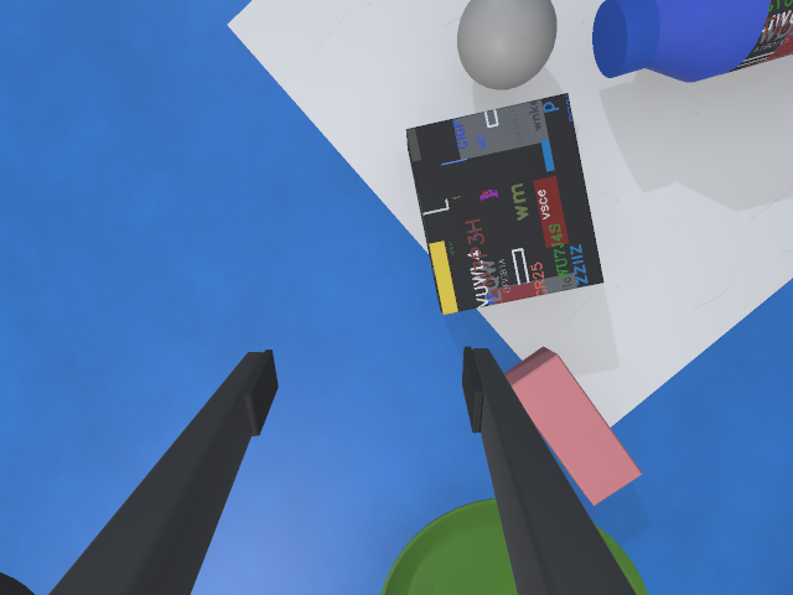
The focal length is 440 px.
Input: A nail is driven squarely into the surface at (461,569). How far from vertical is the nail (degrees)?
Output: Roughly 0 degrees.
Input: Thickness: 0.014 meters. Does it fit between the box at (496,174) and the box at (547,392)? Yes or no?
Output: Yes.
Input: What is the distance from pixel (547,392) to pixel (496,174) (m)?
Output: Roughly 0.099 meters.
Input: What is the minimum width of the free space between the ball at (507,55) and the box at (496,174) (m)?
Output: Roughly 0.012 meters.
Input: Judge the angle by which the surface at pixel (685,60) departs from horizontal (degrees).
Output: Roughly 76 degrees.
